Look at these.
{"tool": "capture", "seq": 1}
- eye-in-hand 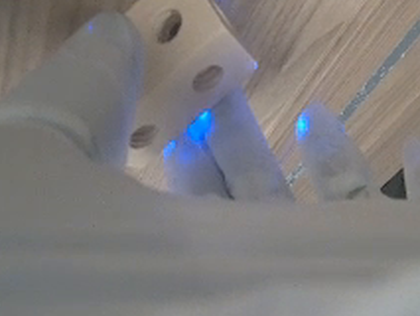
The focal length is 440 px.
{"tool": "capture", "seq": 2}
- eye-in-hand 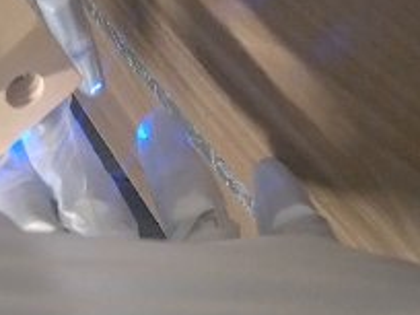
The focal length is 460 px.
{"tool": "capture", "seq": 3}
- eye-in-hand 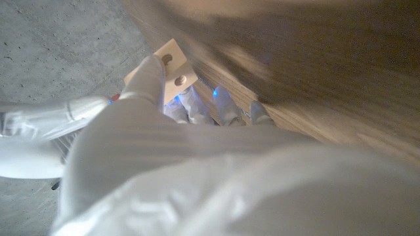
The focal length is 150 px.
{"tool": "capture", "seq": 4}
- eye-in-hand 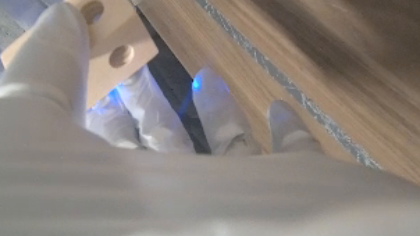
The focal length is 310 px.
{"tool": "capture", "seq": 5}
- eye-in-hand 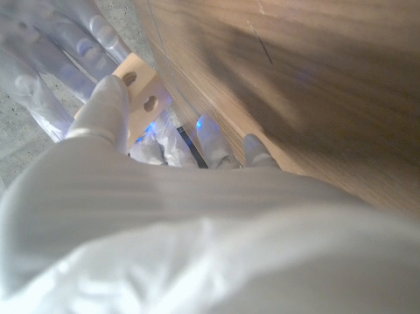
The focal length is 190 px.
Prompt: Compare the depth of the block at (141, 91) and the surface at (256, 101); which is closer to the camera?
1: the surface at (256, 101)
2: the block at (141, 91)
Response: 2

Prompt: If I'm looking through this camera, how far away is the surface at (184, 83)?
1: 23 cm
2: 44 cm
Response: 2

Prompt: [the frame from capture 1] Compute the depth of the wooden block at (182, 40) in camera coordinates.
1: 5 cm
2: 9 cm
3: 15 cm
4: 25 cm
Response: 3

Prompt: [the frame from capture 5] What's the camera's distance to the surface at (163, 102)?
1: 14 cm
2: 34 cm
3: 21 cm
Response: 1

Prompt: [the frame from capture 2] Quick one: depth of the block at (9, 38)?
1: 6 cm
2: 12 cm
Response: 2

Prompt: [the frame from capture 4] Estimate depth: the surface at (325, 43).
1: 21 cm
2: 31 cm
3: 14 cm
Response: 1

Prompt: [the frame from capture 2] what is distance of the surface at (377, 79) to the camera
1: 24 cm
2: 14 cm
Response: 2

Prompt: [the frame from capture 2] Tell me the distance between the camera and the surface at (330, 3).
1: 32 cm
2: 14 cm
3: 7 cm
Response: 2

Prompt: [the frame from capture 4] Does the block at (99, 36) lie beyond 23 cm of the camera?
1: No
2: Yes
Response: 1

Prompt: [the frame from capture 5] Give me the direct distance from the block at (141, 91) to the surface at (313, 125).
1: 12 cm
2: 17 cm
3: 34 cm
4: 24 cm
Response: 1

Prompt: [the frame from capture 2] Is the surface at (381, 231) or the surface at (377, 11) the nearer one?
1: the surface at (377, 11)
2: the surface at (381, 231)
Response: 1

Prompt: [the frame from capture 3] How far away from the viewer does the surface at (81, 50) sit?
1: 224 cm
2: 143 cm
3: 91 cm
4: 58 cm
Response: 4

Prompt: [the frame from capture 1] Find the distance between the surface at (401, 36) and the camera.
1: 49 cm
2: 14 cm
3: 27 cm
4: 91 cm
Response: 3

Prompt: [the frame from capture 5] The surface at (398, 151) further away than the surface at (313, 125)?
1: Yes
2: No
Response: 2

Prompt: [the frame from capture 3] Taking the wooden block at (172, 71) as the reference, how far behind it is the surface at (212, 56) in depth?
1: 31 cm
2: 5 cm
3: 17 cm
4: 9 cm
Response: 4

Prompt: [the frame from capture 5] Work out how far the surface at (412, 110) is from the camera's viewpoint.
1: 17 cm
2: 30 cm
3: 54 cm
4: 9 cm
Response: 4

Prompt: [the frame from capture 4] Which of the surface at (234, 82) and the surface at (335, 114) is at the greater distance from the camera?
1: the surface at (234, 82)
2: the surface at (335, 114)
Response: 1

